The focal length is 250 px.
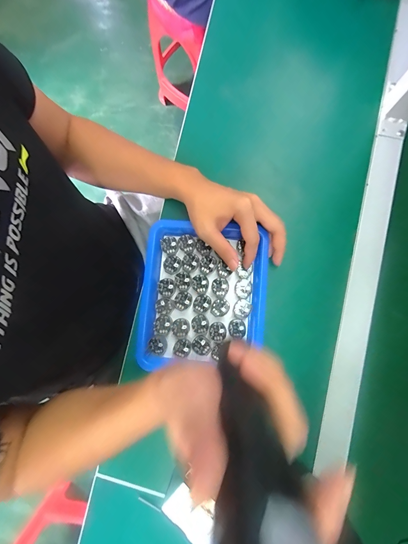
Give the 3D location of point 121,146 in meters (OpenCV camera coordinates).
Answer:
(-0.121, -0.184, 0.374)

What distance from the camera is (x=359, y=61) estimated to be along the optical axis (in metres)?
0.433

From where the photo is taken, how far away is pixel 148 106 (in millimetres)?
1336

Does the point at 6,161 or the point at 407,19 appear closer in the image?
the point at 6,161

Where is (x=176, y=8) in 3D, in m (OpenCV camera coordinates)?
(-0.084, -0.806, 0.779)

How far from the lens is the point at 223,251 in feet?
1.095

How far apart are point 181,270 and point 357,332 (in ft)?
0.885

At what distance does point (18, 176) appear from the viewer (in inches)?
9.32

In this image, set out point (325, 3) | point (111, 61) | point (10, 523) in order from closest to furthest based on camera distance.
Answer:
point (325, 3) < point (10, 523) < point (111, 61)

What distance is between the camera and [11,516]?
1.131 metres

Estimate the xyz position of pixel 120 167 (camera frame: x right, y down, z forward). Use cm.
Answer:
(-12.3, -15.4, 37.6)

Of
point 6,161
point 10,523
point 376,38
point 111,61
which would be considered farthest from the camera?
point 111,61

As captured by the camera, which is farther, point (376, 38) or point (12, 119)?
point (376, 38)

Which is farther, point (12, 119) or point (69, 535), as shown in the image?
point (69, 535)

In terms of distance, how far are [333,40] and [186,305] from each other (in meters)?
0.545

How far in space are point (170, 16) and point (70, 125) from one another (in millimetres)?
813

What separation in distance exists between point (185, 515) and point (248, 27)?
92.1 cm

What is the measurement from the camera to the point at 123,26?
149.0 cm

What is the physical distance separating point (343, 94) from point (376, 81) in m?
0.072

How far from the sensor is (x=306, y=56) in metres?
0.523

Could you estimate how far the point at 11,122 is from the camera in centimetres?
24.3

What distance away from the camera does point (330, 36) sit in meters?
0.464

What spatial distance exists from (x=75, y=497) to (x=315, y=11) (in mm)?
1708
